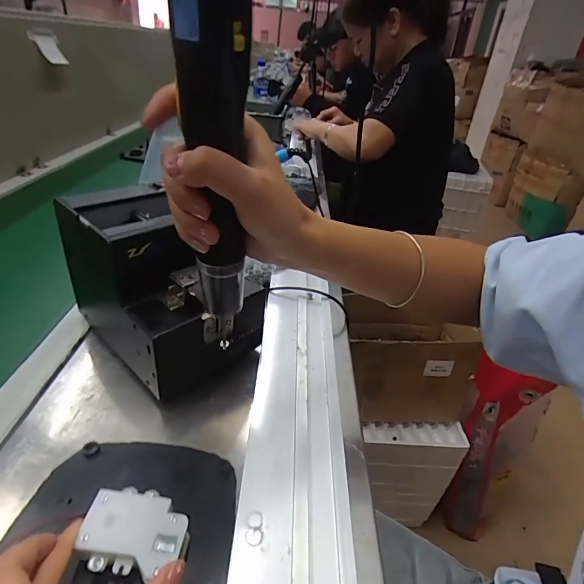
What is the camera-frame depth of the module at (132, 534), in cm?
24.2
